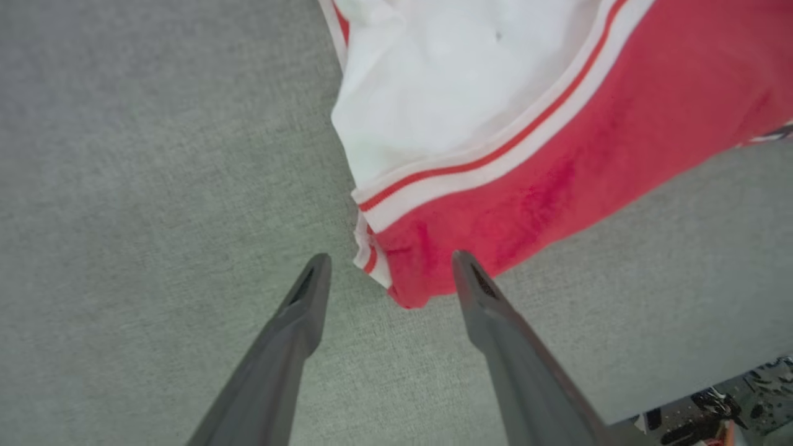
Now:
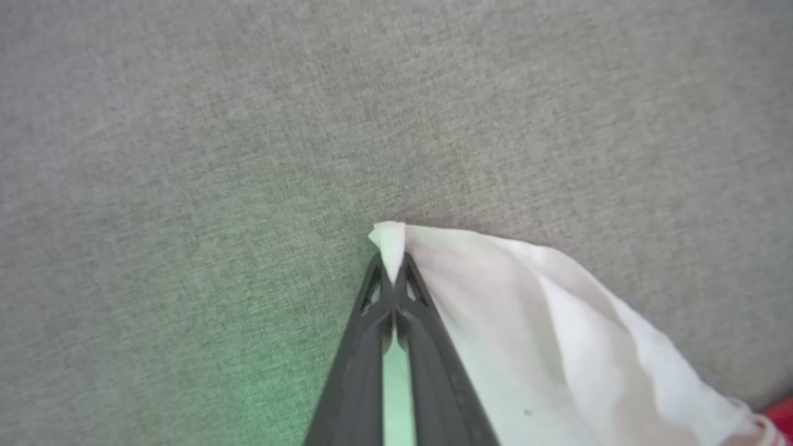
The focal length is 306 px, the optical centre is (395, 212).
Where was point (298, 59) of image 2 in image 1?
out of view
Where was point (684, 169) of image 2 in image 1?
out of view
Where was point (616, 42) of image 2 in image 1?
out of view
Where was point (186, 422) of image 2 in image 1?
out of view
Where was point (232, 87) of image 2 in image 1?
out of view
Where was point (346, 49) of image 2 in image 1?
out of view
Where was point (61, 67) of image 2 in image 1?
out of view
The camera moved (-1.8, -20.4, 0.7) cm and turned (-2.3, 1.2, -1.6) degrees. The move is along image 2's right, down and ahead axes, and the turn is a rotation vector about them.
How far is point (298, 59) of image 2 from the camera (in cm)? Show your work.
Same point in image 1: out of view, so can't triangulate
Estimated depth ≈ 9.3 cm
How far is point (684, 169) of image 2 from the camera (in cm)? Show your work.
Same point in image 1: out of view, so can't triangulate
Estimated depth ≈ 9.6 cm
